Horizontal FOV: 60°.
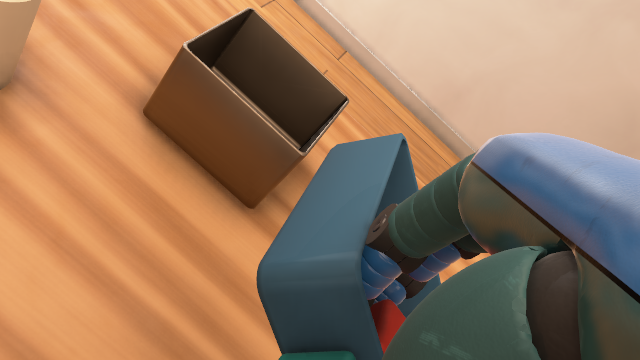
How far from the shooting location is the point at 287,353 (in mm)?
178

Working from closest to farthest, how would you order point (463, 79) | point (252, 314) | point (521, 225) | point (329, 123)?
point (521, 225), point (252, 314), point (329, 123), point (463, 79)

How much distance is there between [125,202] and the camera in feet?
1.39

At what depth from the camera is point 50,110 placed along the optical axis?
1.410 ft

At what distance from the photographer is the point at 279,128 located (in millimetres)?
580

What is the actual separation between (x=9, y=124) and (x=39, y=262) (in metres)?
0.11

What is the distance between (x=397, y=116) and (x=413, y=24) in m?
0.39

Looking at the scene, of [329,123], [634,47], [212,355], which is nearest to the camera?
[212,355]

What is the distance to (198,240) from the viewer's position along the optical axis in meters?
0.44

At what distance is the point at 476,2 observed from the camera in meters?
2.22

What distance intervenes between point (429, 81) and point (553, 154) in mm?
2425

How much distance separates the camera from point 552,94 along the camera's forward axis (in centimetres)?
229.1

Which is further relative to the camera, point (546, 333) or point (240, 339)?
point (240, 339)

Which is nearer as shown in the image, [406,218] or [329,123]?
[406,218]

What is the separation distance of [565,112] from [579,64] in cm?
20.8

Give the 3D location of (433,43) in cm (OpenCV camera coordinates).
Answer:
(48.0, -57.7, 236.0)

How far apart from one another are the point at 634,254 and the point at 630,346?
1.2 cm

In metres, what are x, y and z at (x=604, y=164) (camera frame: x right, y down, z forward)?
(0.047, -0.003, 0.093)

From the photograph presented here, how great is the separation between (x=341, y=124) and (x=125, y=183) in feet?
0.98

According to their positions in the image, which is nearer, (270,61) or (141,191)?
(141,191)

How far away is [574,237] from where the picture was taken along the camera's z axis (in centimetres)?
8.2

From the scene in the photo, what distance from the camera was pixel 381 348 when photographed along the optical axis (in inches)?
6.72

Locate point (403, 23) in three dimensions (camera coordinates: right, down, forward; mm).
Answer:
(353, -662, 2363)
